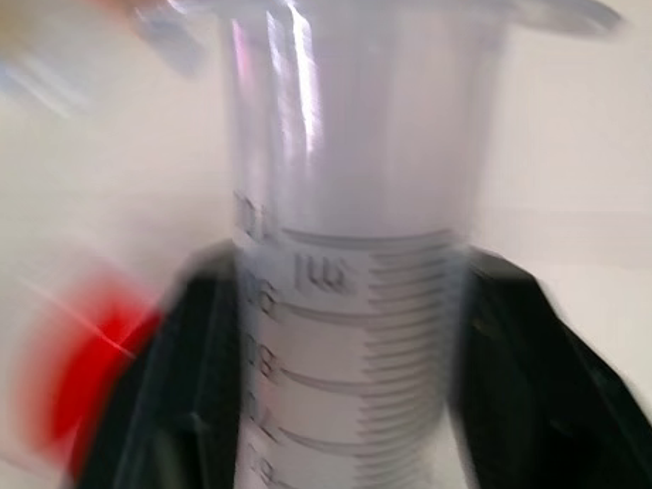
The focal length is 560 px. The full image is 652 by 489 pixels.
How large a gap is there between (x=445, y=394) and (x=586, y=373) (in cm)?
2.2

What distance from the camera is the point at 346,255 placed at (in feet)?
0.24

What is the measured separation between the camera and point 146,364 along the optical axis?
6.5cm

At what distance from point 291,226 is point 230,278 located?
14 mm

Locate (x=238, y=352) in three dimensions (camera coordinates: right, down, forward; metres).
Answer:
(-0.013, 0.016, 0.082)

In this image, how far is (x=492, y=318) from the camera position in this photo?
0.08 metres

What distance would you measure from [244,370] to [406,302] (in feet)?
0.09

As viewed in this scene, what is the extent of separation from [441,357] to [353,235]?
0.081 ft

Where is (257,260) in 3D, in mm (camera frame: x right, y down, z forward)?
(-10, 2, 79)

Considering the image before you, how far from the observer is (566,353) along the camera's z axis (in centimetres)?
7.0

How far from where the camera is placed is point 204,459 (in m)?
0.06

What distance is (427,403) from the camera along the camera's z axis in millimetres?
85

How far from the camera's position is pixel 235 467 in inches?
3.22

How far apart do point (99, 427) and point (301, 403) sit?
30 mm

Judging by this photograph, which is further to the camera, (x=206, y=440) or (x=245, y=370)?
(x=245, y=370)

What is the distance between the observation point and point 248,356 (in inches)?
3.32

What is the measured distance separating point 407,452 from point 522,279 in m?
0.03

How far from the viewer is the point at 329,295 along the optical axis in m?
0.07

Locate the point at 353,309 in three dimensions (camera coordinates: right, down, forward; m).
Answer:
(0.003, 0.009, 0.075)
